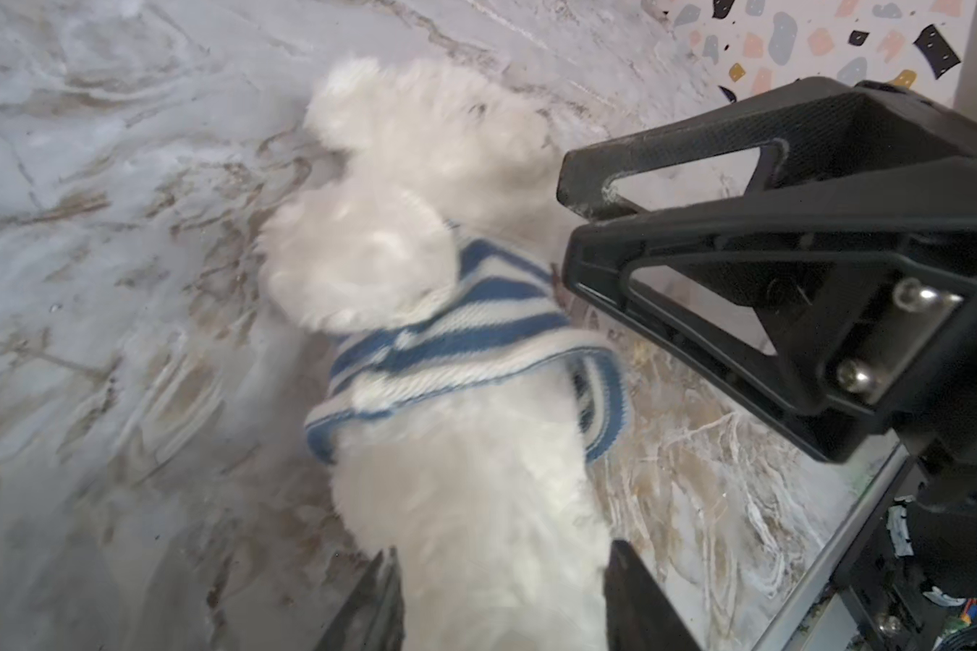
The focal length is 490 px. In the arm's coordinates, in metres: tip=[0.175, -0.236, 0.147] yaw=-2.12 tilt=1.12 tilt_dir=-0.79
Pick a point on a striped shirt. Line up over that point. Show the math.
Striped shirt: pixel (500, 332)
Spot straight below the gripper: (343, 622)
Offset right in the picture ≈ 0.014 m
Offset up in the picture ≈ 0.069 m
Picture right, in the arm's axes = (cos(yaw), sin(yaw)) = (cos(-2.12), sin(-2.12)) = (-0.522, -0.853)
Picture up, in the arm's axes = (-sin(yaw), cos(yaw)) = (0.853, -0.522)
Move = offset right × picture right + offset up × picture up = 0.014 × (-0.522, -0.853) + 0.069 × (0.853, -0.522) = (0.052, -0.048) m
New position = tip + move = (0.175, -0.236) + (0.052, -0.048) = (0.227, -0.284) m
Distance to move = √(0.052² + (-0.048)²) = 0.071 m
Lined up to begin with (within 0.02 m)? 0.071 ≥ 0.02, so no
